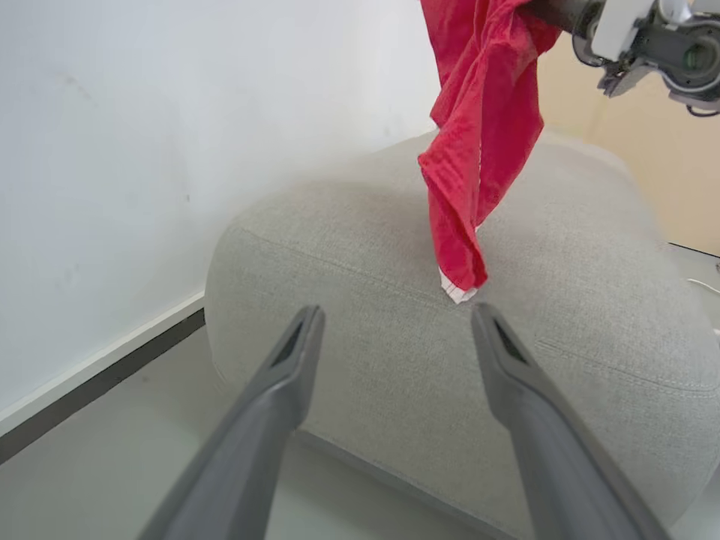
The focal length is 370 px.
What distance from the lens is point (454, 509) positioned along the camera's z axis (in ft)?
1.356

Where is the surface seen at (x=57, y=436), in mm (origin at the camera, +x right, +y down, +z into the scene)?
(-425, 234, 523)

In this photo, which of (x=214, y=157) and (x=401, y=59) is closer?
(x=214, y=157)

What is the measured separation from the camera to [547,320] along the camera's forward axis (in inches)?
11.86

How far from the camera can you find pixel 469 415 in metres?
0.314

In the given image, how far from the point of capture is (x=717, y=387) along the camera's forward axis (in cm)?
27.6

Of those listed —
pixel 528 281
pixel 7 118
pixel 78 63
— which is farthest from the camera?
pixel 78 63

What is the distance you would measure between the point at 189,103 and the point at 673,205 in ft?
5.342

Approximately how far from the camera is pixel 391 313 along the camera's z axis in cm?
33.3

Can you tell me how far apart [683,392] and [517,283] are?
161mm

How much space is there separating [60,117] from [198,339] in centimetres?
41.4

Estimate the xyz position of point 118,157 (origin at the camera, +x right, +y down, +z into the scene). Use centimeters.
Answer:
(-31.8, -14.9, 50.9)

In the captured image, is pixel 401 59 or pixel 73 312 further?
pixel 401 59

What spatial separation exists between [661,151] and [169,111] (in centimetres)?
154.5

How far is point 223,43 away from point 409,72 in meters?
0.760

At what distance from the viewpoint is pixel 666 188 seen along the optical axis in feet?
4.190

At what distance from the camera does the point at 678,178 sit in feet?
4.094

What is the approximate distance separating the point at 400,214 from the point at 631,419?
0.288m

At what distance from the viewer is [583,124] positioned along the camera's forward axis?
1.300m

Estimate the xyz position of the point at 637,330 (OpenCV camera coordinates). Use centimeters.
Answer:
(24.3, 5.3, 29.4)

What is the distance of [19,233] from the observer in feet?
1.434

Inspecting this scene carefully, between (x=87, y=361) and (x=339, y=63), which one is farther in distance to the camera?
(x=339, y=63)

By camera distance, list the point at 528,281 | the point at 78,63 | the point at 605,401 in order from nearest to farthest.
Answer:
the point at 605,401 < the point at 528,281 < the point at 78,63
